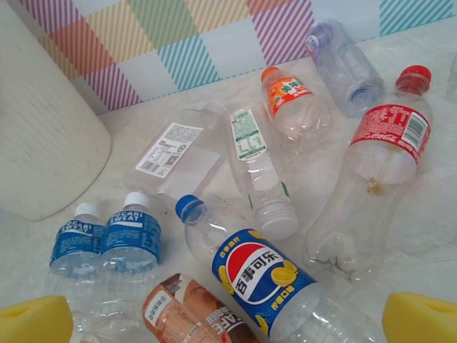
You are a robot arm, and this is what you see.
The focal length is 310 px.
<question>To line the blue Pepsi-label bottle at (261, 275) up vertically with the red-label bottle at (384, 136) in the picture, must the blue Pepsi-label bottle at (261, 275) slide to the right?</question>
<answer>yes</answer>
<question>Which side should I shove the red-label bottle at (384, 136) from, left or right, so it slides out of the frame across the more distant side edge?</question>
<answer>right</answer>
